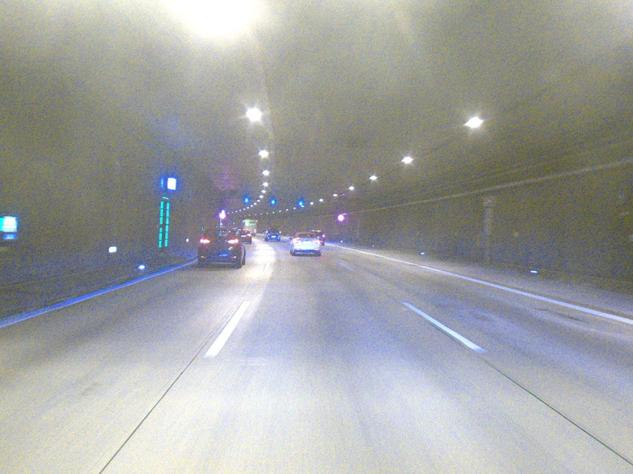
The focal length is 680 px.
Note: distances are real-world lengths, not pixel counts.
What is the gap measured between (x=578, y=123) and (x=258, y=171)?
26.6 meters

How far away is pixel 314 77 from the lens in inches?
650

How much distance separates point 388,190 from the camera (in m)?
55.6

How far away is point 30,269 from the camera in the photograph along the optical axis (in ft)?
53.1

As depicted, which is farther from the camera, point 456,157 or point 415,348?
point 456,157

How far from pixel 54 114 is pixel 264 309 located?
25.8 ft

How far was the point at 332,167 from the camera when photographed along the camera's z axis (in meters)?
39.0

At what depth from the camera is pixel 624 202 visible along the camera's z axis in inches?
791

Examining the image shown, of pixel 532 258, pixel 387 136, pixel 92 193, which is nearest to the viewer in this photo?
pixel 92 193

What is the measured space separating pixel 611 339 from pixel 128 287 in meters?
12.9

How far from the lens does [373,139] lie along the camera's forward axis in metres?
26.8

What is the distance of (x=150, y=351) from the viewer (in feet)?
28.5

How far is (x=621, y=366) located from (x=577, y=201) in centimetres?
1700

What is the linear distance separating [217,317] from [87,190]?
32.7 feet

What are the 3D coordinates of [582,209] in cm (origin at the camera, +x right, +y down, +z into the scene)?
(919, -92, 2332)

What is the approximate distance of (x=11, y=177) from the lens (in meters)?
14.8

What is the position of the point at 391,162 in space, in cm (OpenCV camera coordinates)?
(386, -367, 3517)

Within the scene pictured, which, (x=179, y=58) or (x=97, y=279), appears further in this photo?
(x=97, y=279)

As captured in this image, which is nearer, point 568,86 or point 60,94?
point 568,86

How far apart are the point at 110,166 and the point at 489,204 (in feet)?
60.9

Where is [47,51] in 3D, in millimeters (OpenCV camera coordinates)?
(-5807, -3833, 14715)

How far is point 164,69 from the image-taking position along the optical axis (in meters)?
16.5

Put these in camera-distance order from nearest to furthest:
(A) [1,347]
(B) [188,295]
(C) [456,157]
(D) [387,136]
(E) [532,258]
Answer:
(A) [1,347], (B) [188,295], (D) [387,136], (E) [532,258], (C) [456,157]
